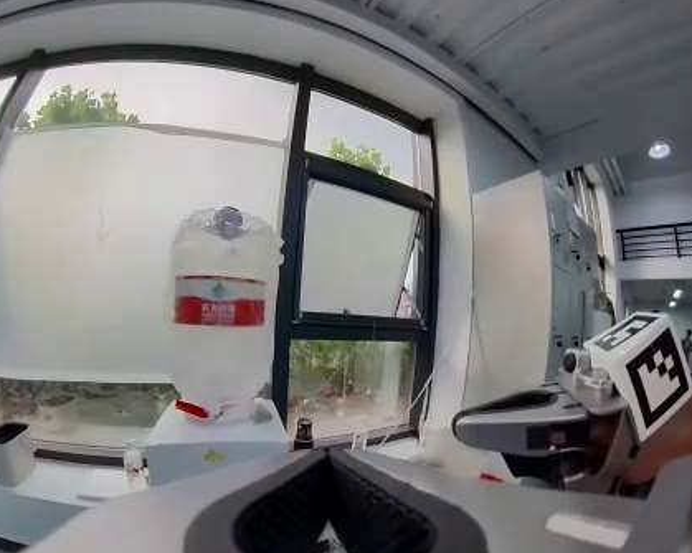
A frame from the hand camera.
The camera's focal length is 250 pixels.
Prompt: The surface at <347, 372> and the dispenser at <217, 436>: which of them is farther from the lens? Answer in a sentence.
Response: It's the surface at <347, 372>.

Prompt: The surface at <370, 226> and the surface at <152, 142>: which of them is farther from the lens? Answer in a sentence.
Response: It's the surface at <370, 226>.

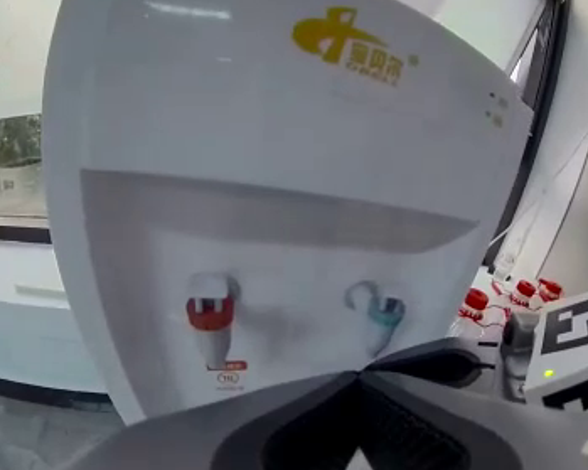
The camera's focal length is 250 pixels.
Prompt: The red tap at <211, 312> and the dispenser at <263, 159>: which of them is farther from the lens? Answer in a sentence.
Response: It's the red tap.

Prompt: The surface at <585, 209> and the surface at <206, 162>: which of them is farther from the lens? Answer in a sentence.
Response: It's the surface at <585, 209>.

